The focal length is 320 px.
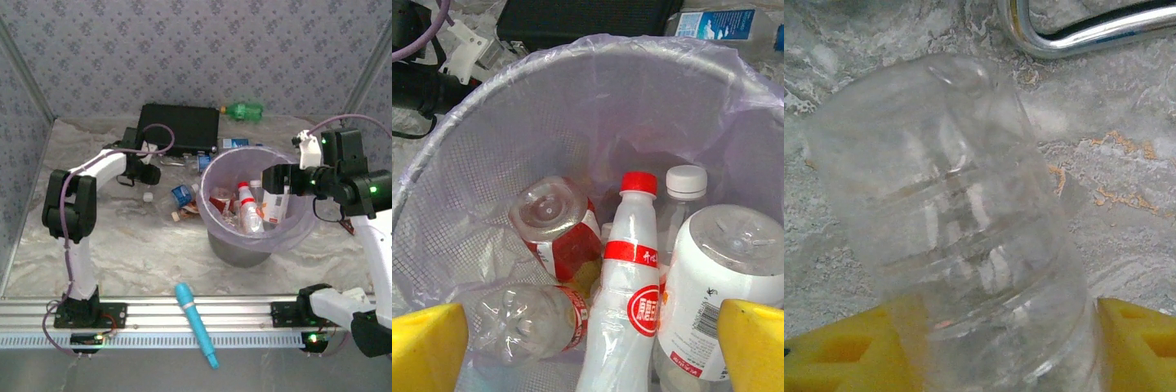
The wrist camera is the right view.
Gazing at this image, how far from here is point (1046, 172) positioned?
0.378 feet

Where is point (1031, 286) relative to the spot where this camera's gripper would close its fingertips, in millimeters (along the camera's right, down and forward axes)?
(8, -6, 9)

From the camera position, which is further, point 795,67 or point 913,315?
point 795,67

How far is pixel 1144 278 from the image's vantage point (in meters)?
0.118

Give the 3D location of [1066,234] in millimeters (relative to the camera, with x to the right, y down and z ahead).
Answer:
(32, 14, 117)

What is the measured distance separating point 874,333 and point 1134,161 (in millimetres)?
101

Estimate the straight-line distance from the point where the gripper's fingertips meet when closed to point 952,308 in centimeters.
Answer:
1.7

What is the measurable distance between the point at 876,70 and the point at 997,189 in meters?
0.059

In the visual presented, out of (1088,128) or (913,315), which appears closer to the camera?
(913,315)

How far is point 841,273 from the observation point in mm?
118

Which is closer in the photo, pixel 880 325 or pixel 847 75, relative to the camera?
pixel 880 325

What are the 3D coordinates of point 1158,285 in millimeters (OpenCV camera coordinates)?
(69, 35, 118)

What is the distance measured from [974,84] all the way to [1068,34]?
35 millimetres

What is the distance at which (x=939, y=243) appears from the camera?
101 mm

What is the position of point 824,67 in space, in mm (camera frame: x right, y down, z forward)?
(-53, -44, 113)

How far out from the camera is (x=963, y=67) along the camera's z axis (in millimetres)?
111

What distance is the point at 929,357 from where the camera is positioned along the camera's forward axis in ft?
0.289

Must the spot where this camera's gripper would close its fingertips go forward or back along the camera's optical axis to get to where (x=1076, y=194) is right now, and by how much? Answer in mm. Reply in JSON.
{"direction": "forward", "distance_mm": 24}

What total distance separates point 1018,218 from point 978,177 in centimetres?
1.9

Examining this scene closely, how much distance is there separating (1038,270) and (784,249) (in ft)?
0.291

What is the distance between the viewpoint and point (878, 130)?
10.9 cm

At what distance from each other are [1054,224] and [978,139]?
4.1 centimetres

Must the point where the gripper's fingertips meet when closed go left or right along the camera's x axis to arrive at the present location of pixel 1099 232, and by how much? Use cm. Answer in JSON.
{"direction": "right", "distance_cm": 3.6}

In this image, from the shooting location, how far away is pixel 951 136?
108 mm

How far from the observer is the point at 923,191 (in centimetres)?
10.5
